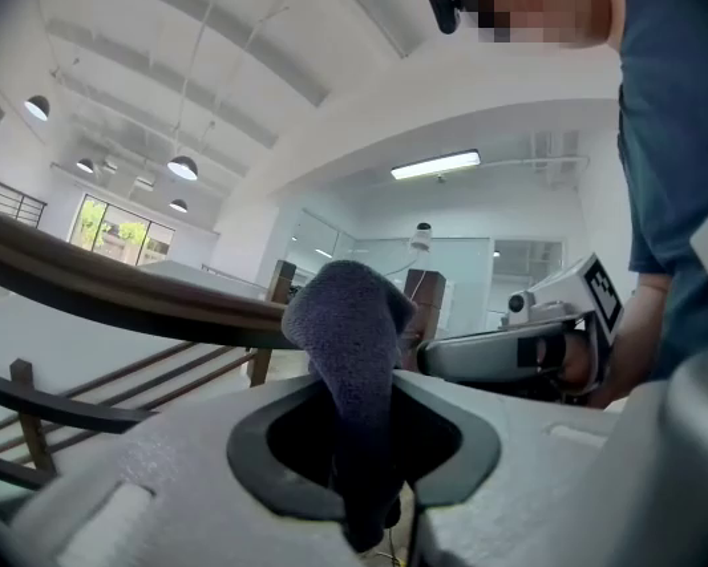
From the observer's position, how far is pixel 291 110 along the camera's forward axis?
8.544 ft

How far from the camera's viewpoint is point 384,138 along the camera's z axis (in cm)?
121.4

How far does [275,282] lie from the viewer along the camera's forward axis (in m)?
1.793

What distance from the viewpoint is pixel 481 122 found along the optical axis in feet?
2.781

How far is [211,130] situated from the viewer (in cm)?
302.7

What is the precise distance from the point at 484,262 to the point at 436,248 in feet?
2.520

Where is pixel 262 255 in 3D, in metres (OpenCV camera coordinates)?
(-1.336, -0.397, 2.785)

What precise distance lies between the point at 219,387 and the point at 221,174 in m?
5.364

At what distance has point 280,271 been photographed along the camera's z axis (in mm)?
1802

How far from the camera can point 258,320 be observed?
0.321 meters

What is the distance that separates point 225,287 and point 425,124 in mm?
1964

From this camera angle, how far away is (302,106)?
250.2 centimetres

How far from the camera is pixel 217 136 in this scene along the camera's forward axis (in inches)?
125.60

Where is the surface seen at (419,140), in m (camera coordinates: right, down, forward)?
(0.436, -0.986, 1.146)

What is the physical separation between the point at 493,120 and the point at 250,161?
4.979m

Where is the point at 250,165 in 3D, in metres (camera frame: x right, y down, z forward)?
(-2.552, -2.832, 4.161)
